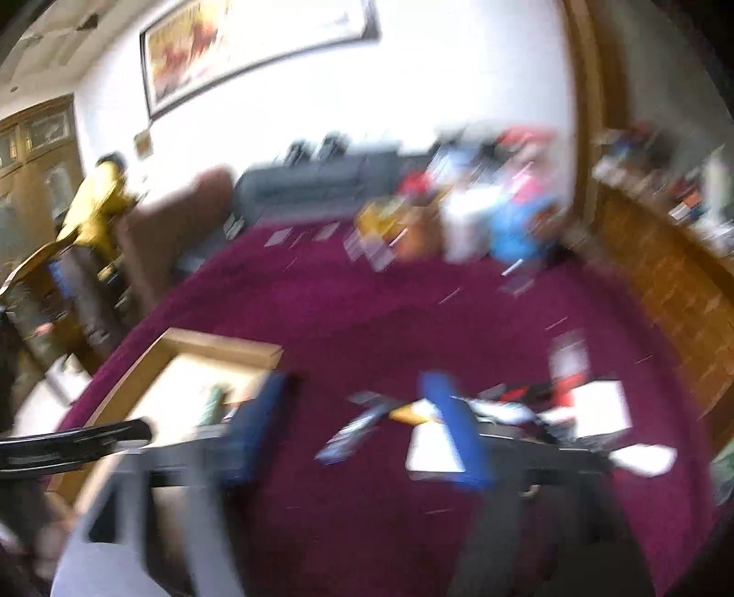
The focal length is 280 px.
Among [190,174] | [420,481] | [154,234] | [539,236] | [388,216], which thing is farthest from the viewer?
[190,174]

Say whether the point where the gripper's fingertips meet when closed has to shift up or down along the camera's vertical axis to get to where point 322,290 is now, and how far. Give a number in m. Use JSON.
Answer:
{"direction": "up", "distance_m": 0.053}

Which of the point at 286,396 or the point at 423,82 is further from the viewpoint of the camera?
the point at 423,82

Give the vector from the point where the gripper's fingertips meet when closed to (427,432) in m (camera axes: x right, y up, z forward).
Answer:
(0.060, -0.072, 0.080)

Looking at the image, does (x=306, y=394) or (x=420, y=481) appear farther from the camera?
(x=306, y=394)

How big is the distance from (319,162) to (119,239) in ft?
3.746

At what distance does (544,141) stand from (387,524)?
0.516m

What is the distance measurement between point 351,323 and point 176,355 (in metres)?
0.260

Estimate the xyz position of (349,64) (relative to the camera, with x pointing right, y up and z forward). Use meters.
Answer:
(-0.018, 1.364, 1.202)

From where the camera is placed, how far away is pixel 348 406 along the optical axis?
264 millimetres

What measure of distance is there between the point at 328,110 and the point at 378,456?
5.689 feet

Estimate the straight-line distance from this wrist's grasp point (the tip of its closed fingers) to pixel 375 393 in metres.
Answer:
0.155

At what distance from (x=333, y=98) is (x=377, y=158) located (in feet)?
1.622

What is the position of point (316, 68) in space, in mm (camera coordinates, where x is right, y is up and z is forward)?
(-211, 1372, 1240)

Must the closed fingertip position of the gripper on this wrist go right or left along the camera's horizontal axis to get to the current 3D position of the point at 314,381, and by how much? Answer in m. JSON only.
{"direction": "left", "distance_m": 0.043}

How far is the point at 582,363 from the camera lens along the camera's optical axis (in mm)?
242

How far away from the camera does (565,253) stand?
40.4 cm

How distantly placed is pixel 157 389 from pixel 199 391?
7.6 centimetres

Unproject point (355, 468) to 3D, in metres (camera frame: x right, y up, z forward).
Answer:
(0.002, -0.141, 0.208)

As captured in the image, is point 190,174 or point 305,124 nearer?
point 305,124

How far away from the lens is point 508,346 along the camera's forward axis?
0.956 feet

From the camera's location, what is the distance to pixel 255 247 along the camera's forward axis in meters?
0.635

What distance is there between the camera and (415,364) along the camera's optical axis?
29.6 centimetres

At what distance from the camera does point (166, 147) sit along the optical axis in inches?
63.85

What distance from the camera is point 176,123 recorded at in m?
1.505

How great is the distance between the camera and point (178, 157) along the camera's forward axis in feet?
5.465

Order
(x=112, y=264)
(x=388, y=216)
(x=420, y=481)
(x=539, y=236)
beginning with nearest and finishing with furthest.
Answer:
(x=420, y=481), (x=539, y=236), (x=388, y=216), (x=112, y=264)
